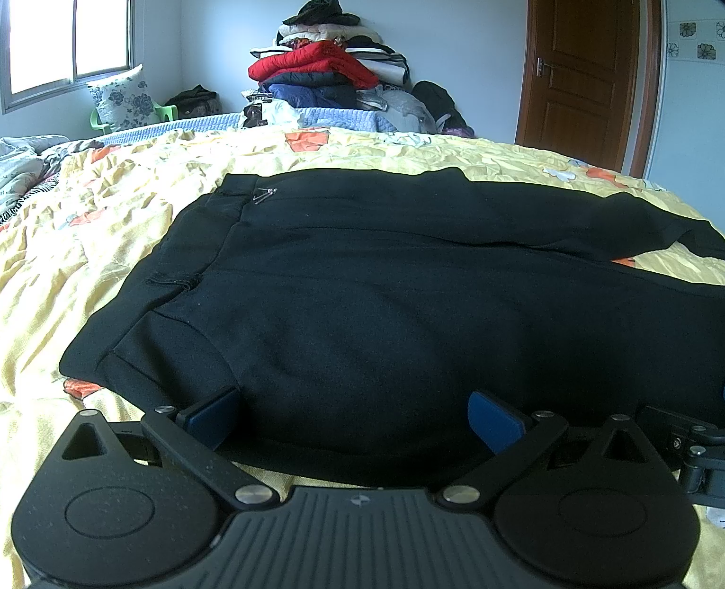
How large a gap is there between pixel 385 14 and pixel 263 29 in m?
0.924

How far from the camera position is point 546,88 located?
6.368 feet

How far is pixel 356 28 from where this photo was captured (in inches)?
70.65

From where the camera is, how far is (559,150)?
215.9cm

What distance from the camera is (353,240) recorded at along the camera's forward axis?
260 millimetres

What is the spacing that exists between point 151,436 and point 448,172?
0.404 metres

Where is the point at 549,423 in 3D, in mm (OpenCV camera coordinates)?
(52, 35, 84)

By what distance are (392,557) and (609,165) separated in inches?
117.57

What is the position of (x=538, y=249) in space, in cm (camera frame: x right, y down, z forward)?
(14.5, -3.8, 26.5)

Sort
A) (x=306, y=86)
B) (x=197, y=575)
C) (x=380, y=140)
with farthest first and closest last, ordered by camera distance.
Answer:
(x=306, y=86)
(x=380, y=140)
(x=197, y=575)

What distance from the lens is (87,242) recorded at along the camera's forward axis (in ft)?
0.898

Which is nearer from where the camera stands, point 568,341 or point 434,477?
point 434,477

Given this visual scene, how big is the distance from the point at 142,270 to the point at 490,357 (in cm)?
24.2

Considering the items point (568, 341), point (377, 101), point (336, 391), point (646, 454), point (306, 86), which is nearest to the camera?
point (646, 454)

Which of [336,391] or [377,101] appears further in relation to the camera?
[377,101]

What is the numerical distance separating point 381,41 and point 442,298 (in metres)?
2.484

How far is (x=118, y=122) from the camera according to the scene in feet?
5.175

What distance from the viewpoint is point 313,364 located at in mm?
164

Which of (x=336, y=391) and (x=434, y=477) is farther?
(x=336, y=391)

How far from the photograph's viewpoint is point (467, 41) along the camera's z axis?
1915 millimetres

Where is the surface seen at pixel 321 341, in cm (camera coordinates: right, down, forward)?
(-2.1, 2.4, 17.7)

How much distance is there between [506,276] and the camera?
0.229 metres

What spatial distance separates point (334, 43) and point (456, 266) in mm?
1931
